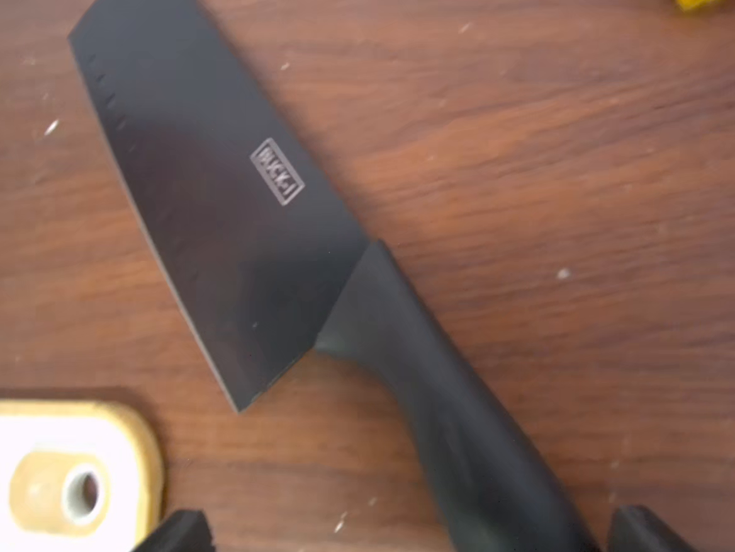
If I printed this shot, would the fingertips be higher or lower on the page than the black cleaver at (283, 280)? lower
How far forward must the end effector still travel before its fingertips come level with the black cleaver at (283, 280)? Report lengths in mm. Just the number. 63
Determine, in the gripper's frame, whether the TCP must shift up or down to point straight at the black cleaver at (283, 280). up
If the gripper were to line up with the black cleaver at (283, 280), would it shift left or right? left
